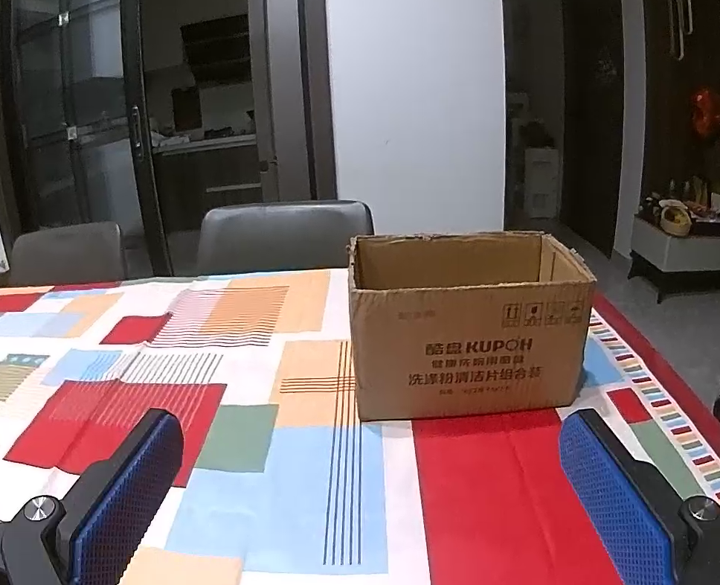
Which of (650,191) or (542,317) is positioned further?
(650,191)

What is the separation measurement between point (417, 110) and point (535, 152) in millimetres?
2362

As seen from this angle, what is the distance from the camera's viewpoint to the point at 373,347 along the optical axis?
16.46 inches

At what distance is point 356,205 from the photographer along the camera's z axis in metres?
0.908

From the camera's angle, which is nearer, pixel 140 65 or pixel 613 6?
pixel 140 65

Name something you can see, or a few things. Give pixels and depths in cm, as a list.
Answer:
- table [4,446]: 40.7 cm

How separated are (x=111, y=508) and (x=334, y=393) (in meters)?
0.444

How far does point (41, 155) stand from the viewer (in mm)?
1597

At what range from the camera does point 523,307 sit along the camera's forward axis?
15.60 inches

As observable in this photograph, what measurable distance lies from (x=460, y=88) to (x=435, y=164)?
27.8 centimetres

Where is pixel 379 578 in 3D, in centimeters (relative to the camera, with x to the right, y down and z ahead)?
(1.3, 21.3, 29.3)

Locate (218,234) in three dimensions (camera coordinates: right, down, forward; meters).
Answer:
(-0.297, -0.120, 0.922)

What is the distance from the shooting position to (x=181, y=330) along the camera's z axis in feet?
2.192

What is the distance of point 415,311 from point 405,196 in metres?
1.224

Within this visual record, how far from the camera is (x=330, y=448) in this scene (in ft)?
1.411

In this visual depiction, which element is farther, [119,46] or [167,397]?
[119,46]

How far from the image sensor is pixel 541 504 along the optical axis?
34.0 centimetres

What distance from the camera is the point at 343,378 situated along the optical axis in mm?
538
